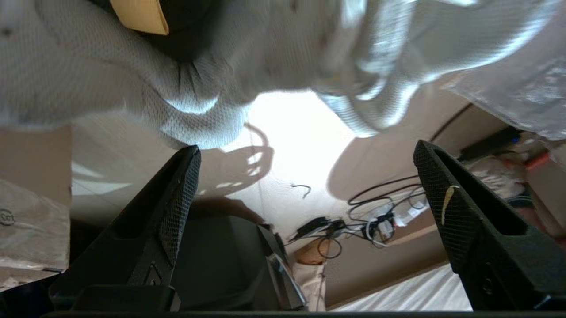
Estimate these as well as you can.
What depth would a depth sensor at the camera report for the spot at x=493, y=175?
82.1 centimetres.
What is the direct line distance between the spot at x=409, y=143 and the spot at x=517, y=197?
58.5 centimetres.
How far back from the lens is the spot at x=409, y=143?
53.5 centimetres.
The spot at x=261, y=304 from the spot at x=493, y=175, distance?
78.4 centimetres.
From the camera, how far is the spot at x=517, y=197?
85.6 centimetres.
Say whether the spot at x=261, y=304 is located less than 20 centimetres from the camera that shot this. Return a boolean.
False
